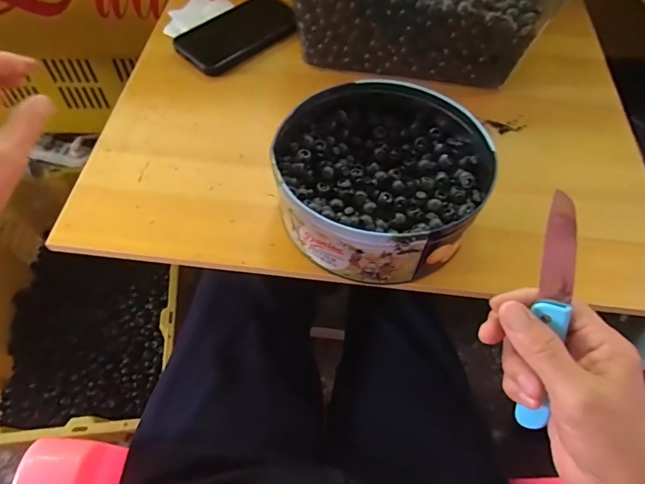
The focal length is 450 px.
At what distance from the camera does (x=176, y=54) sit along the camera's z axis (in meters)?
0.551

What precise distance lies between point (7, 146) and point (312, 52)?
359mm

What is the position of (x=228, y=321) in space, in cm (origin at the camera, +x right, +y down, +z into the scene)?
(-10.2, 8.7, 49.0)

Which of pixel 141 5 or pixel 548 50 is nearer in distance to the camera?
pixel 548 50

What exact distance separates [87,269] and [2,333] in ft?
0.559

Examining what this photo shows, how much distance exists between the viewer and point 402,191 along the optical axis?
430 millimetres

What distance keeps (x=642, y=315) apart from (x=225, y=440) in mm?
397

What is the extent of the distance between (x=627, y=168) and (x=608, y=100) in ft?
0.356

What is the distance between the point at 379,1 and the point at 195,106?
235mm

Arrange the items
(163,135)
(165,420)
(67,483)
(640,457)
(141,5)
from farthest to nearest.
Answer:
(141,5), (163,135), (165,420), (67,483), (640,457)

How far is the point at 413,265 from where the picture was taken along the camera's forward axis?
387 mm

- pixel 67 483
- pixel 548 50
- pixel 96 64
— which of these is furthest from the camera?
pixel 96 64

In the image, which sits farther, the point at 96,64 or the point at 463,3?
the point at 96,64

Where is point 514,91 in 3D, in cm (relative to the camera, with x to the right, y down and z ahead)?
(23.4, -18.4, 55.0)

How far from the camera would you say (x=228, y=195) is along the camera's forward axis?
457 millimetres

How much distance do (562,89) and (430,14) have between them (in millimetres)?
195

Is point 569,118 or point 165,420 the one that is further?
point 569,118

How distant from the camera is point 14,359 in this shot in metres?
0.794

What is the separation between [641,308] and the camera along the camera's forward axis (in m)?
0.398

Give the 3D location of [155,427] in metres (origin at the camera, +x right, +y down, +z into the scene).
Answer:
(-0.164, 0.183, 0.443)

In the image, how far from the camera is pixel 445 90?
21.89 inches

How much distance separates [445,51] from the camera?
0.510 m

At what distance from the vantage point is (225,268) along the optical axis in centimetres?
41.8
